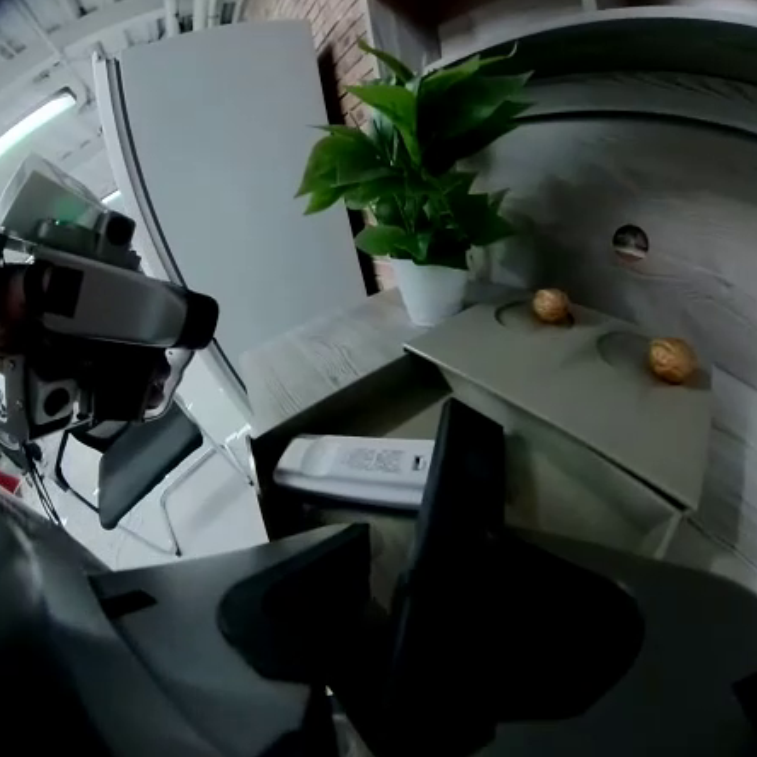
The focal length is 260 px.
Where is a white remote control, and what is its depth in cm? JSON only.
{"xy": [355, 468], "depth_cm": 16.7}
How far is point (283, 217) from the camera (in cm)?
55.2
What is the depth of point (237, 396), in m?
0.711
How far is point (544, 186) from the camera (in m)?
0.288
